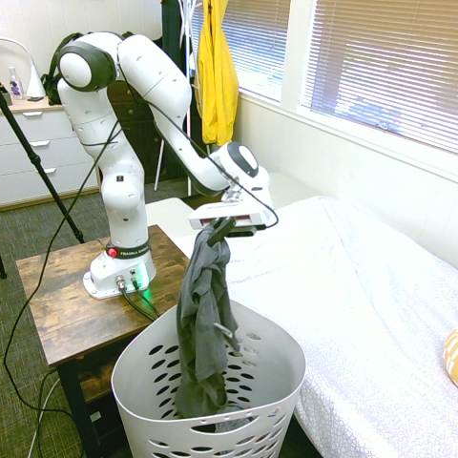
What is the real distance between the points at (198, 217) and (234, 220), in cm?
9.9
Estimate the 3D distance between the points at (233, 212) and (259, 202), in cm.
6.3
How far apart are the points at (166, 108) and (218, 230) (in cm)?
32.6
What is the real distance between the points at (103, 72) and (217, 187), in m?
0.372
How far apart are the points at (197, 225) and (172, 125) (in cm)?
25.5
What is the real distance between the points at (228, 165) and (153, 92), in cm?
24.3
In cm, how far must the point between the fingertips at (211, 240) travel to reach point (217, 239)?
1.4
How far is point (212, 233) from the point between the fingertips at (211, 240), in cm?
1.7
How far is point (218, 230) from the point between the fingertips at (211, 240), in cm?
3.0
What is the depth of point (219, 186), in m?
1.005
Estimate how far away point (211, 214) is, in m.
0.890
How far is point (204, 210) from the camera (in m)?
0.923
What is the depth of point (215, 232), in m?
0.807
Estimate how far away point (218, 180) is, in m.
0.986
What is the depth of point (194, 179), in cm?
100.7
